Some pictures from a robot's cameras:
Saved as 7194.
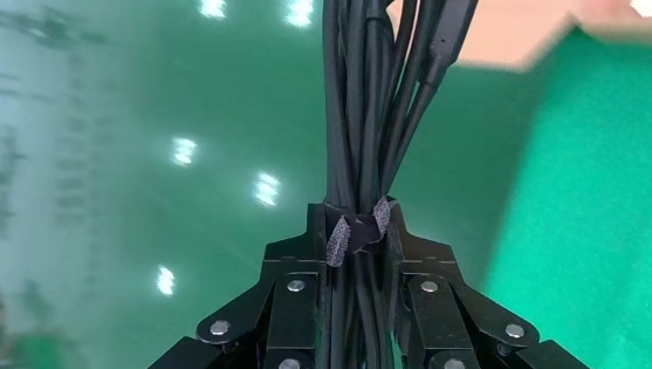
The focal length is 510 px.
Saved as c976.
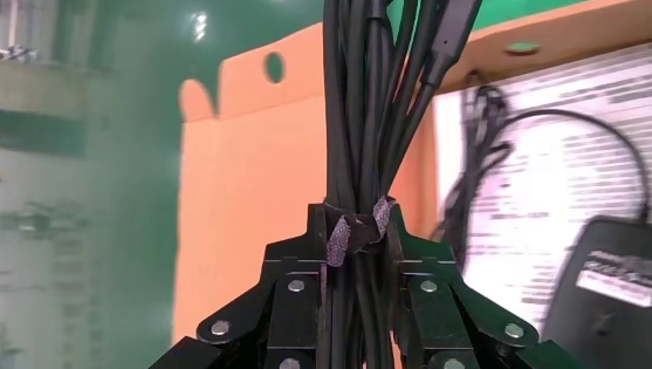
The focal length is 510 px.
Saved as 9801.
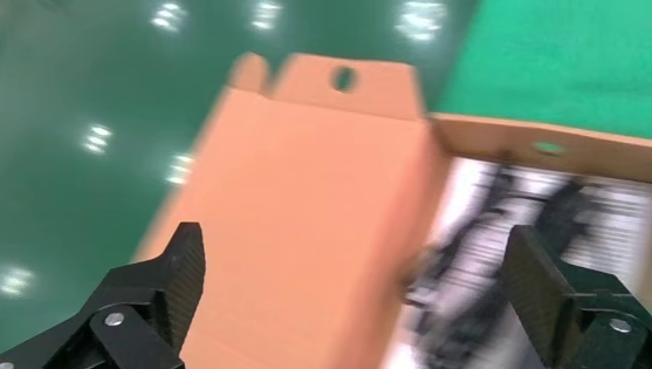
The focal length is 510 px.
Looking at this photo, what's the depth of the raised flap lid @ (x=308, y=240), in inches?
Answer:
approximately 16.9 inches
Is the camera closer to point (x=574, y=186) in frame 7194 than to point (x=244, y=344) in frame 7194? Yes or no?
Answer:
no
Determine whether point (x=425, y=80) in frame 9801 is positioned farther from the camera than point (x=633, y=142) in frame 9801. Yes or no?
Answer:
yes
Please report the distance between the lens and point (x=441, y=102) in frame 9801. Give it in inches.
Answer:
approximately 19.1 inches
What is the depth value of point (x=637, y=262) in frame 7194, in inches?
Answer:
approximately 16.1 inches
